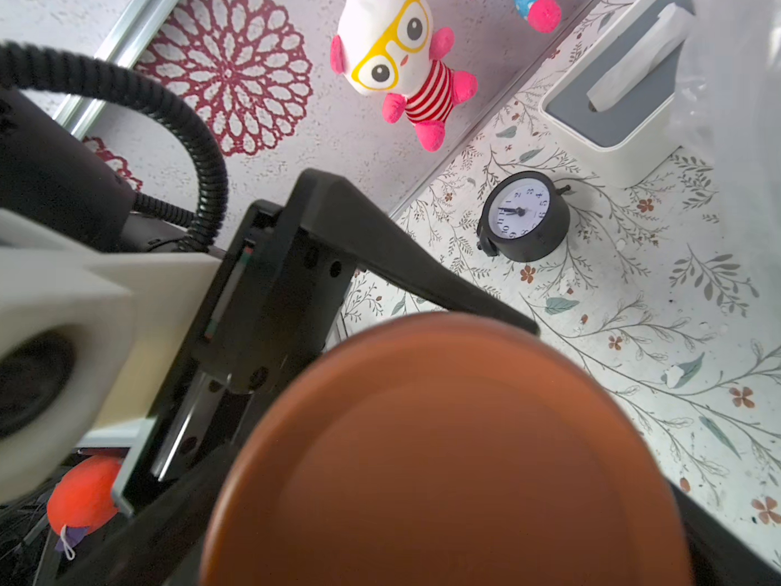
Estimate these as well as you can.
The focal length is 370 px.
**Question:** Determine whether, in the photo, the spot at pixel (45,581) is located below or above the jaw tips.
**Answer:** Below.

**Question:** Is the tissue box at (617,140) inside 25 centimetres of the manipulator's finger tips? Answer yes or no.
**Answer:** no

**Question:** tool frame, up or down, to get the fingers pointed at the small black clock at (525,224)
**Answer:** Down.

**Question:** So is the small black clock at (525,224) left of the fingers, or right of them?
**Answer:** Right.

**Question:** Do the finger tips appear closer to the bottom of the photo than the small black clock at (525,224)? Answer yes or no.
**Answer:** Yes.

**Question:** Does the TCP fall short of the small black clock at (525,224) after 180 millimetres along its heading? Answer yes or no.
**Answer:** yes

